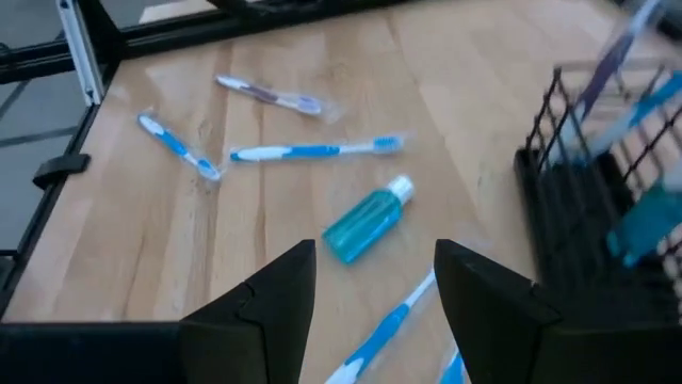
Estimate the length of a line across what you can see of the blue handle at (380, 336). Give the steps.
Real size ≈ 4.9 cm
Endpoints: (361, 358), (409, 306)
Size in the image = √((409 - 361)² + (358 - 306)²) = 71 px
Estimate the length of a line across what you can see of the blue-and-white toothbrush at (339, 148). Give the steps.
Real size ≈ 18.3 cm
Endpoints: (230, 157), (403, 143)
Size in the image = √((403 - 230)² + (157 - 143)²) = 174 px
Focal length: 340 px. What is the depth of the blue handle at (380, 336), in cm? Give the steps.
Depth = focal length × real size / size in the image = 340 × 4.9 / 71 = 23.5 cm
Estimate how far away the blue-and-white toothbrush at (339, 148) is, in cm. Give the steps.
Depth = focal length × real size / size in the image = 340 × 18.3 / 174 = 35.8 cm
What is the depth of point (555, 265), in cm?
24.5
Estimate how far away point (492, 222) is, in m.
0.289
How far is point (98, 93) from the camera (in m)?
0.474
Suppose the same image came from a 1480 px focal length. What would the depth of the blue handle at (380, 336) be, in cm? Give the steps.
Depth = focal length × real size / size in the image = 1480 × 4.9 / 71 = 102.1 cm
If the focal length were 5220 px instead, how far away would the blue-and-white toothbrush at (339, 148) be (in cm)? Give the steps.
Depth = focal length × real size / size in the image = 5220 × 18.3 / 174 = 549.0 cm
